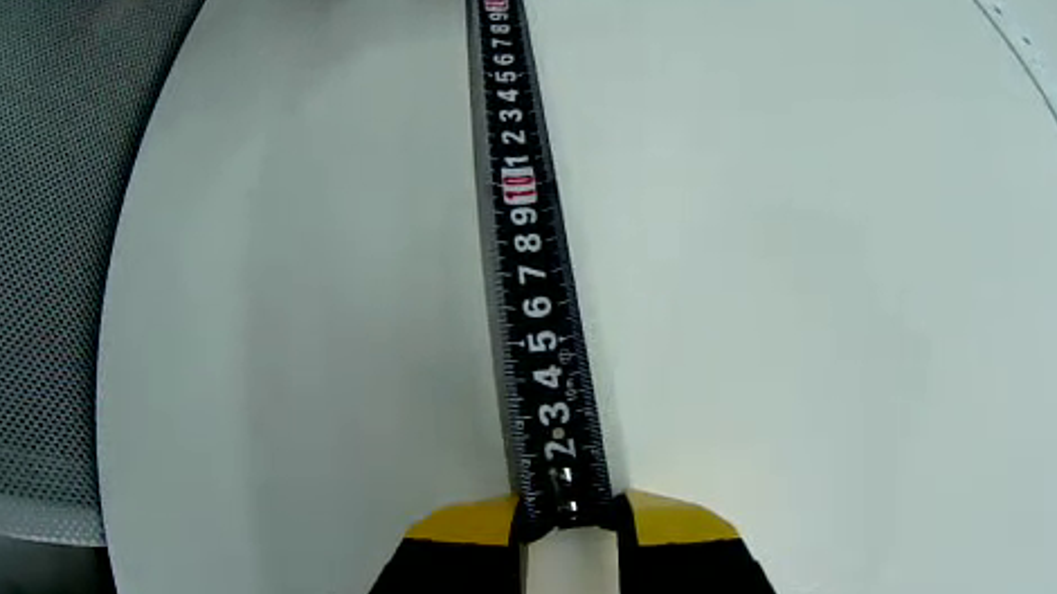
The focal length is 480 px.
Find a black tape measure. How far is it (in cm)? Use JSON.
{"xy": [552, 417], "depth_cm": 12.0}
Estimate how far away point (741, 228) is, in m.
0.15
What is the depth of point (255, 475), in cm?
12.8
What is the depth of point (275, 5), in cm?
21.4
